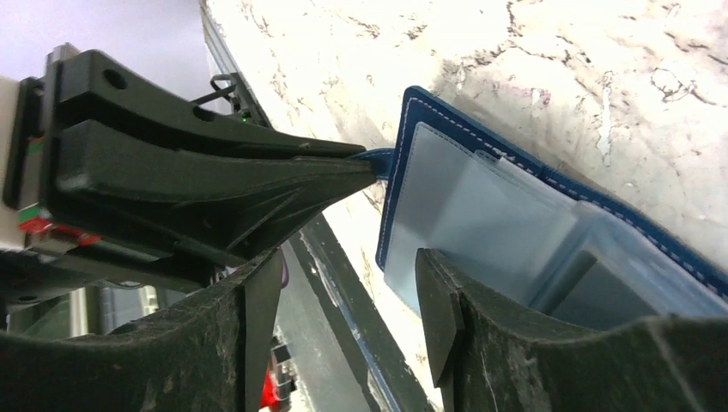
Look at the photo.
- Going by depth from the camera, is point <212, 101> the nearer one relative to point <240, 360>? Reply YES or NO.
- NO
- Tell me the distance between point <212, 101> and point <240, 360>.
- Straight-line distance, point <212, 101> to point <240, 360>: 47.4 cm.
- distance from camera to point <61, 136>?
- The z-distance from the camera to point <61, 136> is 11.0 cm.
